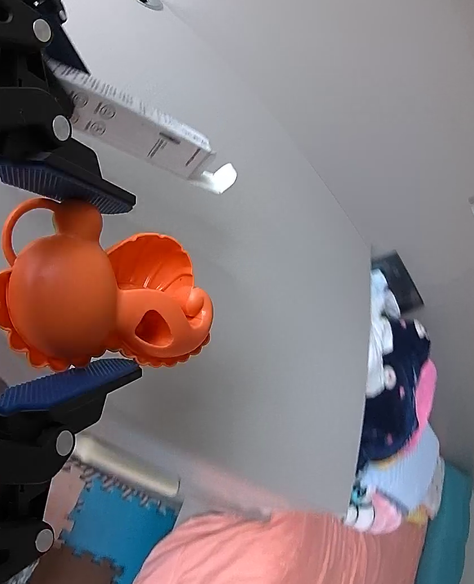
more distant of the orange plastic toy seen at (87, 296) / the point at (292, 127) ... The point at (292, 127)
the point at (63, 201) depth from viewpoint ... 9.3 cm
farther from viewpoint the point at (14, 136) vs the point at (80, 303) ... The point at (80, 303)
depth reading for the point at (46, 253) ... 8.3 cm
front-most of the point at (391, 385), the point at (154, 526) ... The point at (391, 385)
